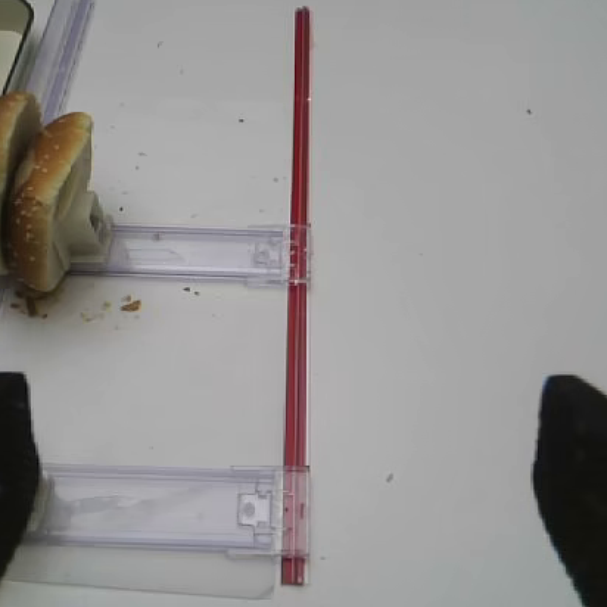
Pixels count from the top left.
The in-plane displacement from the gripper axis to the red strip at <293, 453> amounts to 0.5 centimetres to the right and 14.8 centimetres down.
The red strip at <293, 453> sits 23.2 centimetres from the gripper's fingertips.
